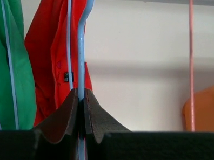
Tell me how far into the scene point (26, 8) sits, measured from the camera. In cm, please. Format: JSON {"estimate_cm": 58.3}
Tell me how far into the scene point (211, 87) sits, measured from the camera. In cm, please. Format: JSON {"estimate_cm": 49.5}
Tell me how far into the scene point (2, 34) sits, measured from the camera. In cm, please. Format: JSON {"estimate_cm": 30.1}
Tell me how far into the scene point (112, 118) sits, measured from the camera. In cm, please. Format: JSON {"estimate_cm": 9.3}
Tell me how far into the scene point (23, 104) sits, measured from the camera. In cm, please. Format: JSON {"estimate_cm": 25.8}
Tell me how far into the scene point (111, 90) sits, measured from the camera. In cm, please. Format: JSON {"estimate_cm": 57.5}
